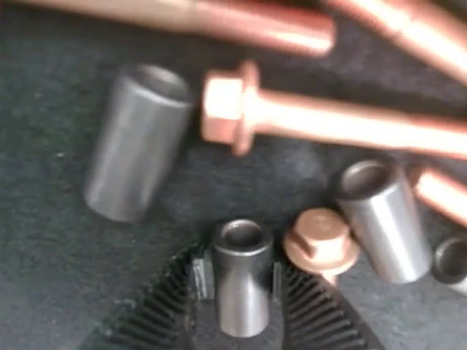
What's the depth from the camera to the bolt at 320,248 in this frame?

0.106 m

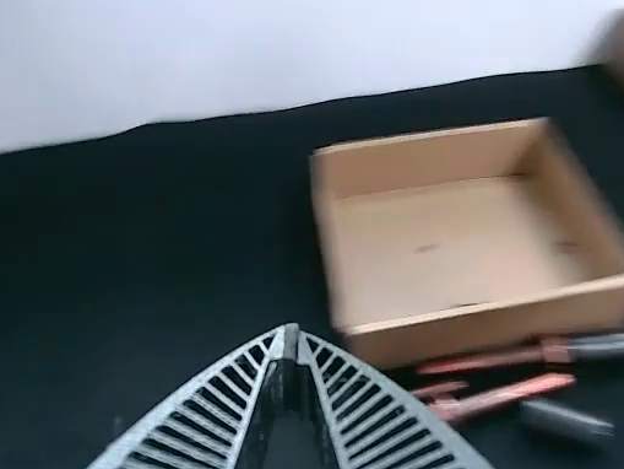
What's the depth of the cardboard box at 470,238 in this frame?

0.355 m

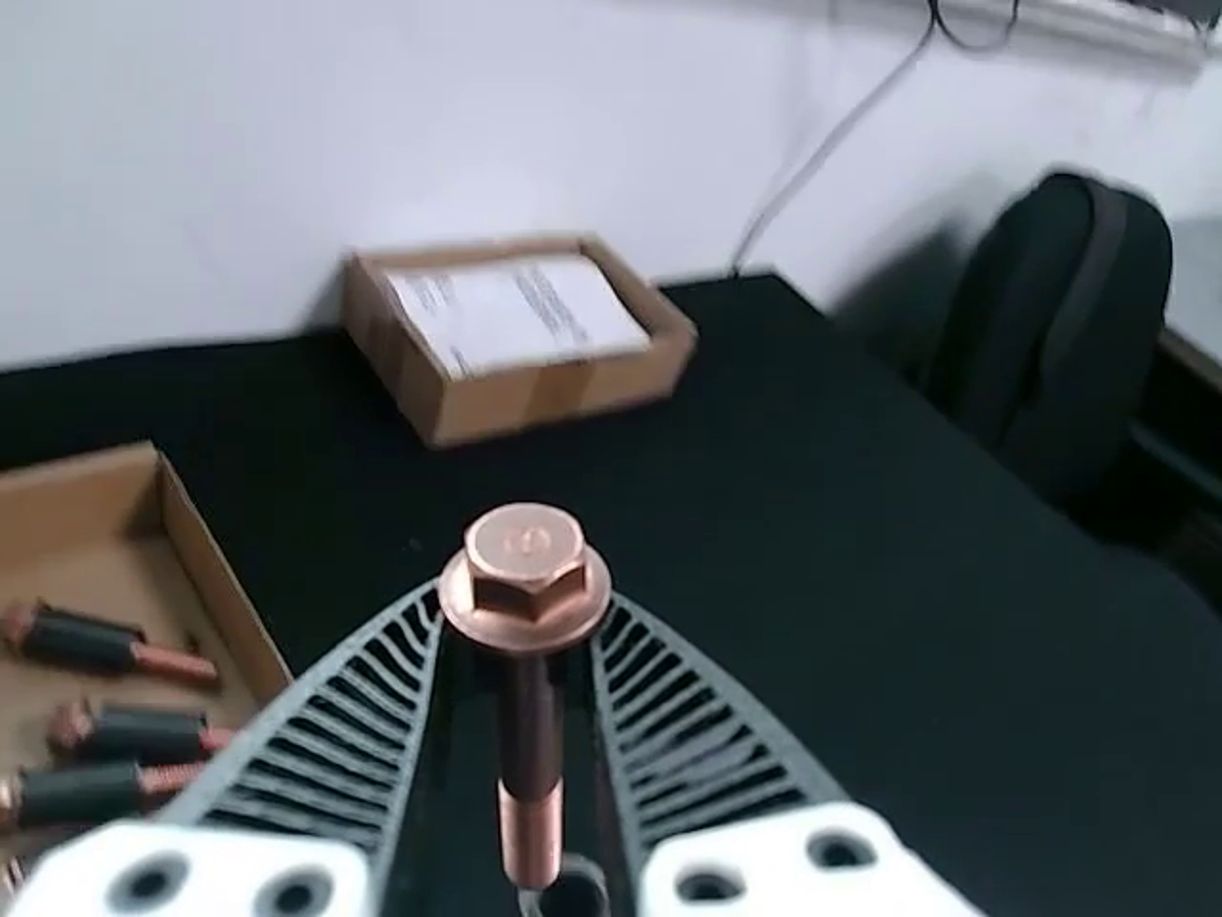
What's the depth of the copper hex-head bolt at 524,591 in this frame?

0.107 m

